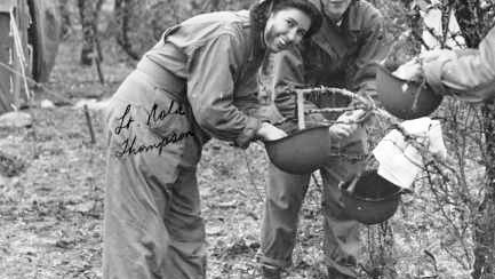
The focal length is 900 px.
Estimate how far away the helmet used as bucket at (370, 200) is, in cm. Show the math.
Opposite edges: (340, 192), (402, 192)
Actual span ≈ 29.4 cm
Span in the image = 402 − 340 = 62 px
Depth = focal length × actual span / span in the image = 900 × 29.4 / 62 = 426.8 cm
